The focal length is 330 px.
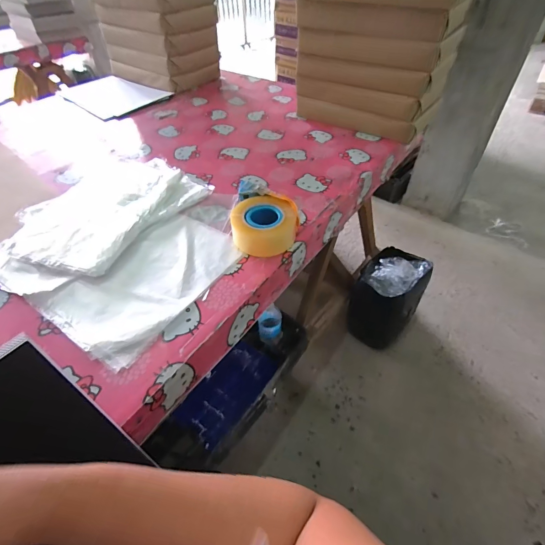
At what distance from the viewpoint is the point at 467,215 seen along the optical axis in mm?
2042

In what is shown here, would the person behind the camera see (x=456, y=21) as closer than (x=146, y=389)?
No

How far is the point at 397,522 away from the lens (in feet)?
3.27

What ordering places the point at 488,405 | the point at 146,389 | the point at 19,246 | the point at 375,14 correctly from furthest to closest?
the point at 488,405, the point at 375,14, the point at 19,246, the point at 146,389

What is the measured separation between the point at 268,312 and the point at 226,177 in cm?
44.2

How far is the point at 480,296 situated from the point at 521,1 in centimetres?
119.7

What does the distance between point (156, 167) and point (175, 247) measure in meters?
0.29

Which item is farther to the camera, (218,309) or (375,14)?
(375,14)

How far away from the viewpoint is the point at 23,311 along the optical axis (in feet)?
1.79

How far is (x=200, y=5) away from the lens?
3.674 ft

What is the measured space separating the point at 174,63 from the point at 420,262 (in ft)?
3.83

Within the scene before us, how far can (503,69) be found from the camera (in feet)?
4.50

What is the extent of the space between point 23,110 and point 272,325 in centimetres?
108.9

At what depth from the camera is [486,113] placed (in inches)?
59.10

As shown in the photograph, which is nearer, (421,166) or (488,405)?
(488,405)

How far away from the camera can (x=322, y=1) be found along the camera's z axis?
2.651ft

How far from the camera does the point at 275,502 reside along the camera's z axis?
0.27 metres

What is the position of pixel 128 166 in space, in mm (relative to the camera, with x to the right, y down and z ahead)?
(-363, -268, 826)

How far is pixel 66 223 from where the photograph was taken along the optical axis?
2.149 ft

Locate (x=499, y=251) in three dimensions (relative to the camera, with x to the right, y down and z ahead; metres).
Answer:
(1.254, -0.118, 1.765)

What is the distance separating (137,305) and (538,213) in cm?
249.1

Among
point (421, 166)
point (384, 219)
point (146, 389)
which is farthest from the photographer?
point (384, 219)

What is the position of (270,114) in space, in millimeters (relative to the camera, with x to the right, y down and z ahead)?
(-7, -520, 1064)
